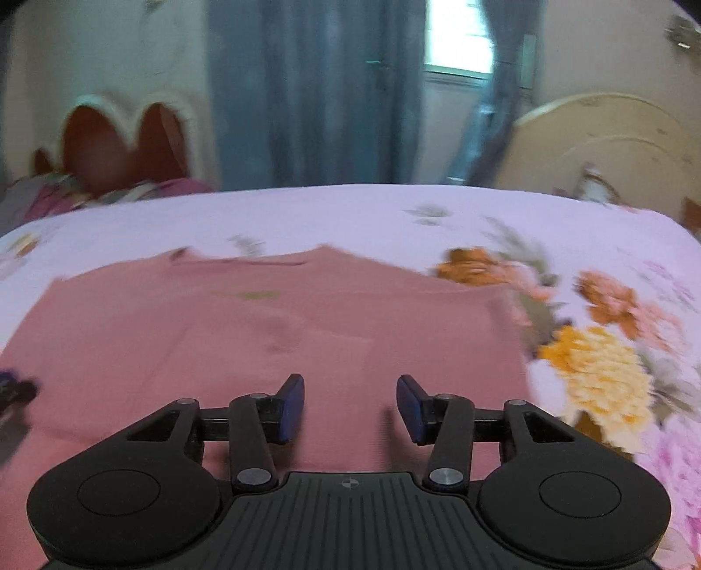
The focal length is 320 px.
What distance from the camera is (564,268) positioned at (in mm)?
310

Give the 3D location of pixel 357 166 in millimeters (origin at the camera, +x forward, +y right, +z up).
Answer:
(1190, 42, 530)

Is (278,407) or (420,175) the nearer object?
(278,407)

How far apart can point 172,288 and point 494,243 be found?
13.75 inches

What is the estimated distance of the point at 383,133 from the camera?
3.549 ft

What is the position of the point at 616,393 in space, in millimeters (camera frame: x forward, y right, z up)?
(182, 213, -72)

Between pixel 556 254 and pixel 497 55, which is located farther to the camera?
pixel 497 55

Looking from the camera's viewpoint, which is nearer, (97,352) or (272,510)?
(272,510)

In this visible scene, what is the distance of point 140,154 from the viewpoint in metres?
1.186

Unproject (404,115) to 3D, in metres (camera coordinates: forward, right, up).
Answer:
(1.003, 0.205, 0.666)

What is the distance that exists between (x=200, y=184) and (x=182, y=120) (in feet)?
1.032

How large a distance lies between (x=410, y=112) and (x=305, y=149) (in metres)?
0.429

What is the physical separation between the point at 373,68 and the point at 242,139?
1.903ft

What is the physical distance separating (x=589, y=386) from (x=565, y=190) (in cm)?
135.1

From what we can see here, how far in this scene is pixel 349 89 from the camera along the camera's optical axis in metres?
1.004

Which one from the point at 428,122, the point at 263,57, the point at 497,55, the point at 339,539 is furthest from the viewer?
the point at 428,122

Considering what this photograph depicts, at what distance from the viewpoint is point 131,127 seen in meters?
1.108

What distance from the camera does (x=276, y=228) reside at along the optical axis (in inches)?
14.90

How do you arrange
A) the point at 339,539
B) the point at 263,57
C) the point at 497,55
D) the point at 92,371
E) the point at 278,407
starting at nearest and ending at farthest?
the point at 339,539, the point at 278,407, the point at 92,371, the point at 497,55, the point at 263,57

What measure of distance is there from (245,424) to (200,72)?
1.518 metres

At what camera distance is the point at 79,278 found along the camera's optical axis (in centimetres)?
30.0

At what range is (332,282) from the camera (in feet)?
0.924

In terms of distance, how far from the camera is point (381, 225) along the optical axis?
372 mm
